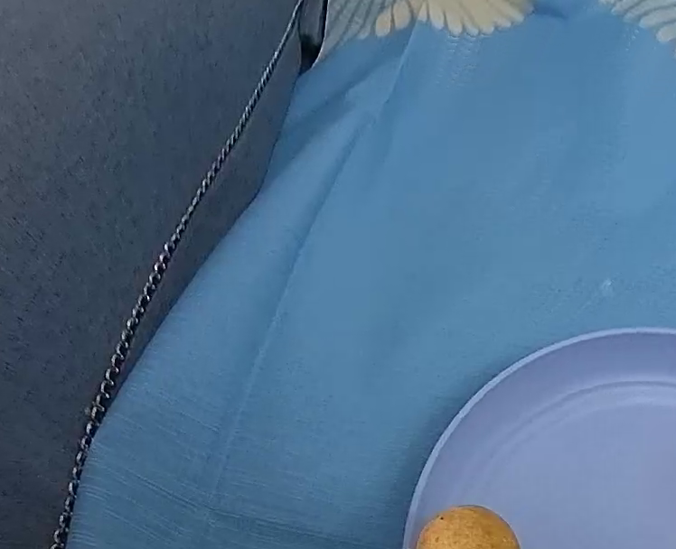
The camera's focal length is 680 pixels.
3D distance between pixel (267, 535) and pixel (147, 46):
21 cm
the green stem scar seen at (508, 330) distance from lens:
Not in this picture
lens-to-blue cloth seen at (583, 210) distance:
32 cm
